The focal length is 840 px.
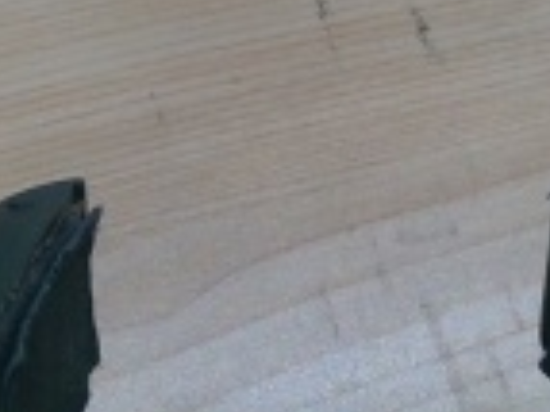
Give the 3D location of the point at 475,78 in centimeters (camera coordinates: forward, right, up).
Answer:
(18.9, 4.4, 2.8)

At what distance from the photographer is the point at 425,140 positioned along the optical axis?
18.3 cm

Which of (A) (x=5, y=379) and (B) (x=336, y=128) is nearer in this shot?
(A) (x=5, y=379)

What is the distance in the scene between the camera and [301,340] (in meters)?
0.165

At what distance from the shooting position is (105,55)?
0.633 feet

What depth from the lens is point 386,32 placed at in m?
0.194

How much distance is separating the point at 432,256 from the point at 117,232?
65mm

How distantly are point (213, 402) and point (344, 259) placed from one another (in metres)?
0.039

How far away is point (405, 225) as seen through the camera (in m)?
0.175

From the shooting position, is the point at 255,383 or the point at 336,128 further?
the point at 336,128

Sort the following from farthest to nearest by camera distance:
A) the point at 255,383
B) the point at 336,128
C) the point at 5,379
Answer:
1. the point at 336,128
2. the point at 255,383
3. the point at 5,379

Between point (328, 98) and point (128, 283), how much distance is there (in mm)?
60

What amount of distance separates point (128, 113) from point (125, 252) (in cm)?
3.3

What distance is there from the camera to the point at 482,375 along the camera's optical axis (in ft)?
0.531

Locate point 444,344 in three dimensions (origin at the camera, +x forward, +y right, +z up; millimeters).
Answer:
(164, 32, -27)

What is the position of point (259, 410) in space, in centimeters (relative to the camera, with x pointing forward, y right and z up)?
(16.0, -0.3, -3.9)

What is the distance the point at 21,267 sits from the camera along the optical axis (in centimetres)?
8.0

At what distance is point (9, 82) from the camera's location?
0.190 metres

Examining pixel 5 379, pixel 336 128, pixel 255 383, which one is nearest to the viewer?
pixel 5 379

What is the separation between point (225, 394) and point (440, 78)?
0.085 metres

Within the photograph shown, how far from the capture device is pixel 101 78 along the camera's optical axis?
0.625 ft
